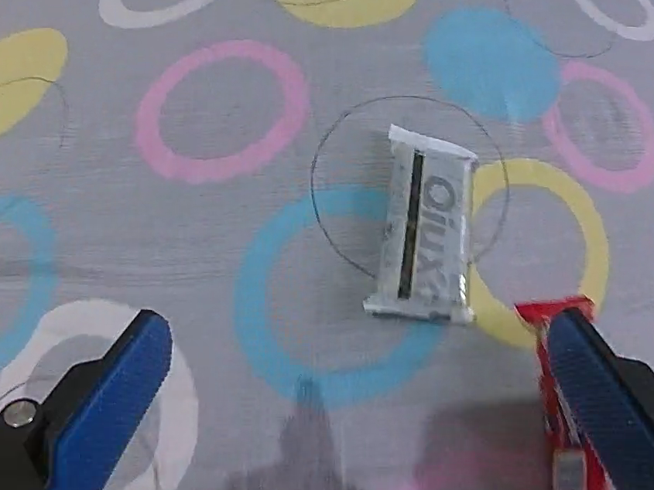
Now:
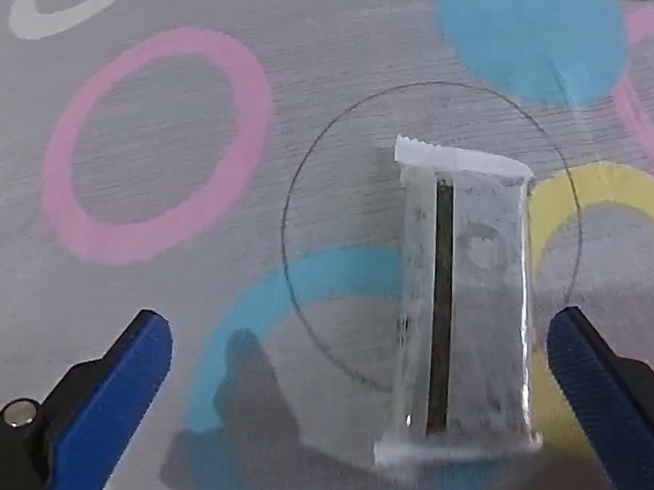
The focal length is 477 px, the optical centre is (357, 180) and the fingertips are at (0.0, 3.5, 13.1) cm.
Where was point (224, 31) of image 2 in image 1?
[276, 46]
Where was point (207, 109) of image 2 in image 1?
[262, 95]
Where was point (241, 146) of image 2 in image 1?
[286, 120]
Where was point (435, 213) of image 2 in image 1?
[411, 170]
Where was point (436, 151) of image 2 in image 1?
[416, 136]
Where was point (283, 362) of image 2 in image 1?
[306, 253]
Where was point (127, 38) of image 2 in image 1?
[203, 40]
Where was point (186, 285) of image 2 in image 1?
[243, 200]
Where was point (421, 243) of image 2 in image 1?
[401, 184]
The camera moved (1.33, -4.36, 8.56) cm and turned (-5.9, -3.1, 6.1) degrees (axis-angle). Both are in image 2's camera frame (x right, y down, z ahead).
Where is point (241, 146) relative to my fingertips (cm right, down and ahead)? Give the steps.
Same point in image 1: (286, 120)
Lens distortion: small
With the camera's turn undone = (286, 120) rotated by (5.9, 3.1, -6.1) degrees = (302, 77)
Parallax in y = 77 − 146 = -69 px
Pixels from centre = 77 − 180 = -103 px
Depth = (focal length × move down − pixels from centre × move ahead) / parallax = (477 × (-4.36) − (-103) × 8.56) / (-69) = (-2079.72 − (-881.68)) / (-69) = -1198.04 / (-69) = 17.4 cm
Right of the camera ≈ -4.4 cm
Down from the camera ≈ -1.3 cm
From the fingertips = (right, down, depth) − fingertips = (-4.4, -1.3, 17.4) − (0.0, 3.5, 13.1) = (-4.4, -4.8, 4.3) cm
Between the fingers? no
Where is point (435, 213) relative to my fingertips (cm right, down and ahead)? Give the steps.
Same point in image 1: (411, 170)
Lens distortion: small
With the camera's turn undone = (411, 170) rotated by (5.9, 3.1, -6.1) degrees = (434, 113)
Parallax in y = 113 − 213 = -100 px
Pixels from centre = 113 − 180 = -67 px
Depth = (focal length × move down − pixels from centre × move ahead) / parallax = (477 × (-4.36) − (-67) × 8.56) / (-100) = (-2079.72 − (-573.52)) / (-100) = -1506.2 / (-100) = 15.1 cm
Right of the camera = (x − centre x) × depth / focal length = (435 − 357) × 15.1 / 477 = 2.5 cm
Down from the camera = (y − centre y) × depth / focal length = (213 − 180) × 15.1 / 477 = 1.0 cm
From the fingertips = (right, down, depth) − fingertips = (2.5, 1.0, 15.1) − (0.0, 3.5, 13.1) = (2.5, -2.5, 2.0) cm
Between the fingers? no
